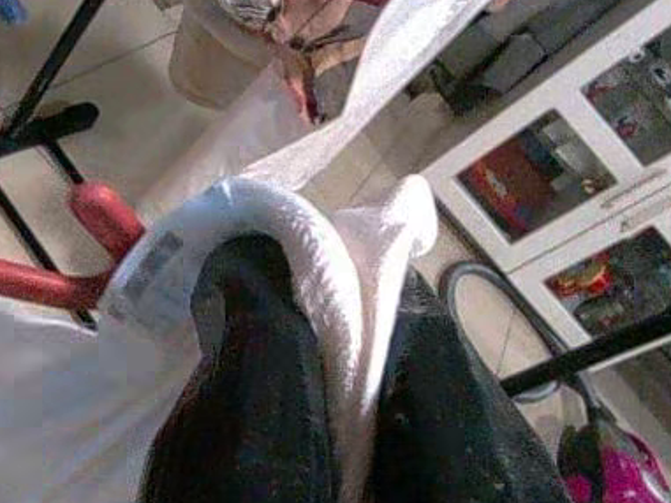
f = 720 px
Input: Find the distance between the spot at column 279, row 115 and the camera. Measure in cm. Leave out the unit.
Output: 65.6
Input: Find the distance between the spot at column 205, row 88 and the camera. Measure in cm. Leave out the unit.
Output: 81.7
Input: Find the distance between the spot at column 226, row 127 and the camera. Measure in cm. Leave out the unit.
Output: 69.3
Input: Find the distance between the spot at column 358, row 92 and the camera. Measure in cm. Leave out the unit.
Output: 63.5
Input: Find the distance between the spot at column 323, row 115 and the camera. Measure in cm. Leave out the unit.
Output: 63.0
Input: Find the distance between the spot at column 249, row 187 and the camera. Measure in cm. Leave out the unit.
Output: 9.3
